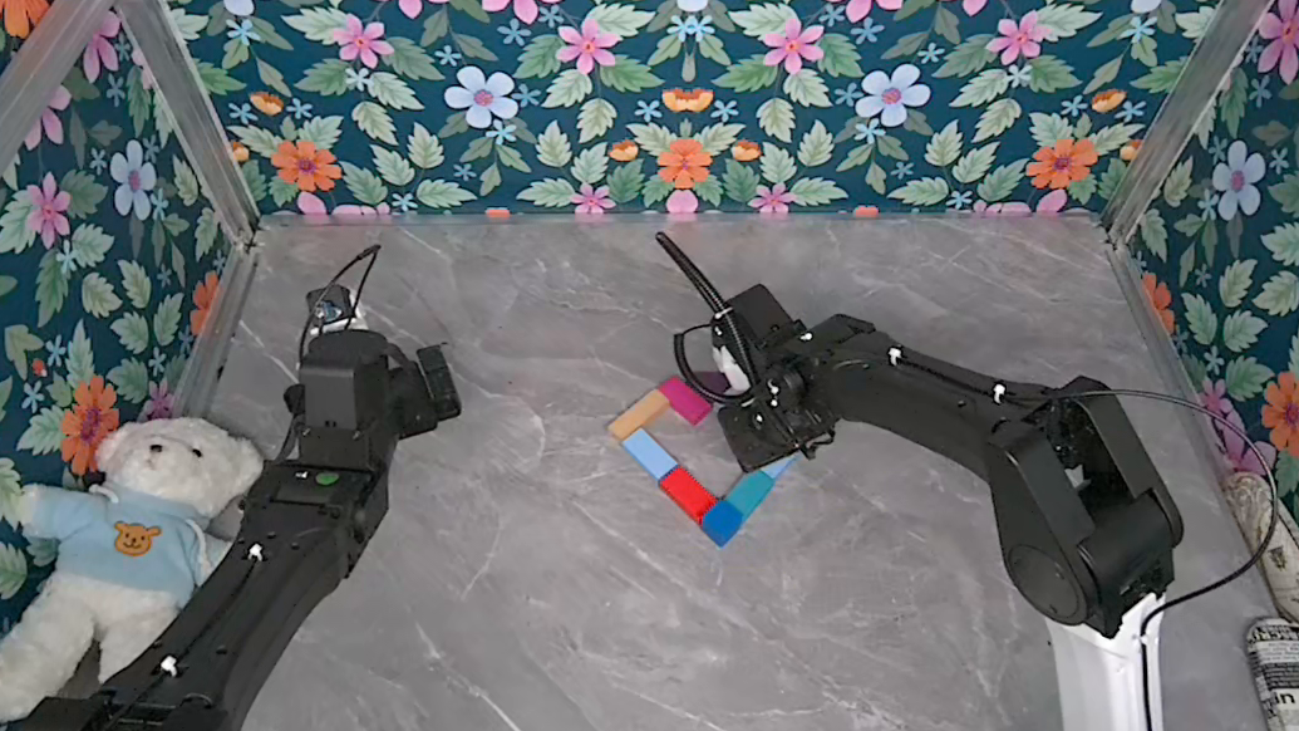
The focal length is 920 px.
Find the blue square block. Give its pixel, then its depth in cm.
(722, 519), 94.6 cm
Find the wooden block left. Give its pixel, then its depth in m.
(653, 405), 1.030 m
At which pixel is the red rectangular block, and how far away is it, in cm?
(684, 490), 97.9 cm
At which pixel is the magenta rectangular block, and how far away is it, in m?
(682, 397), 1.029 m
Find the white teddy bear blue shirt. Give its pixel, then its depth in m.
(122, 543), 0.849 m
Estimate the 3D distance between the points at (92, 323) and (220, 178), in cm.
29.0
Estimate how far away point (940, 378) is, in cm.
64.2
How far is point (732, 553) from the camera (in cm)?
93.6
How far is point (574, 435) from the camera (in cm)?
102.4
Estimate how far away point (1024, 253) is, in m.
1.195
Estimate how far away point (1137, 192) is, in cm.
121.1
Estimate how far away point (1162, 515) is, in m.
0.563
